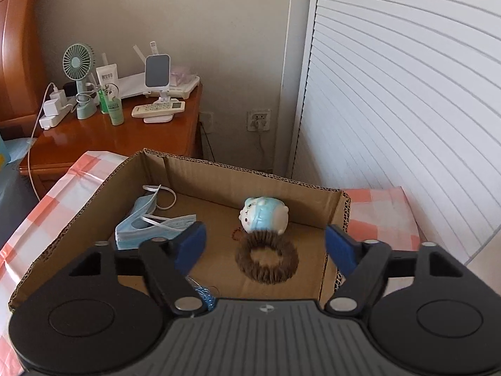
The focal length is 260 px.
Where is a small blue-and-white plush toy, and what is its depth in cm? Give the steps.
Location: (264, 215)
Opposite edges: (240, 214), (288, 215)
Size in the image = √((288 - 240)² + (215 - 214)²) = 48 px
True size ≈ 4.9 cm
Distance = focal length × true size / size in the image = 260 × 4.9 / 48 = 26.5 cm
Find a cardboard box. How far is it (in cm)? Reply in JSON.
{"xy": [240, 174], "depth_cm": 28.0}
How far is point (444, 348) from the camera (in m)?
0.034
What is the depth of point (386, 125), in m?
0.407
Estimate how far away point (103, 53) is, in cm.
66.9
